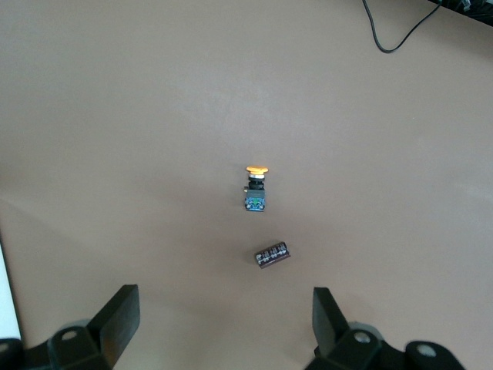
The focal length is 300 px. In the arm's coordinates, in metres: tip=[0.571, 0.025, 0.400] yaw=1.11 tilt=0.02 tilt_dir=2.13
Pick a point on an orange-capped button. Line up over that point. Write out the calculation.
Orange-capped button: at (255, 189)
Where the gripper would land: (238, 196)
Error right in the picture ≈ 0.030 m
Error up in the picture ≈ 0.016 m
Picture right, in the arm's axes = (cos(yaw), sin(yaw)) = (cos(1.11), sin(1.11)) = (0.445, 0.896)
Picture up, in the arm's axes = (-sin(yaw), cos(yaw)) = (-0.896, 0.445)
Move = error right * picture right + error up * picture up = 0.030 * (0.445, 0.896) + 0.016 * (-0.896, 0.445) = (-0.001, 0.034) m
New position = tip + move = (0.571, 0.025) + (-0.001, 0.034) = (0.570, 0.059) m
Distance to move = sqrt((-0.001)^2 + 0.034^2) = 0.034 m
Already lined up (within 0.02 m)? 0.034 >= 0.02, so no
